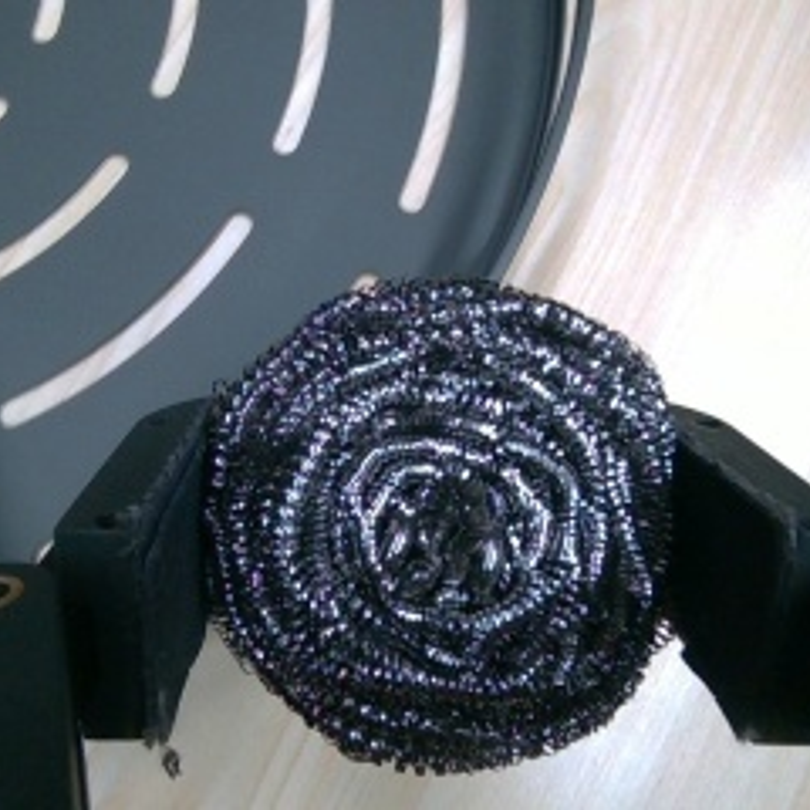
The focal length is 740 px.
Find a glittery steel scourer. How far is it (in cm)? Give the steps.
Location: (437, 464)
Edge pixels: (207, 526), (669, 526)
Size in the image = 669 - 207 = 462 px
Real size ~ 5.5 cm
Depth = focal length * real size / size in the image = 740 * 5.5 / 462 = 8.8 cm
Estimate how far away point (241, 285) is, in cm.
20.4
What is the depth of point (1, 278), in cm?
20.5
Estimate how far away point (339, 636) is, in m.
0.082
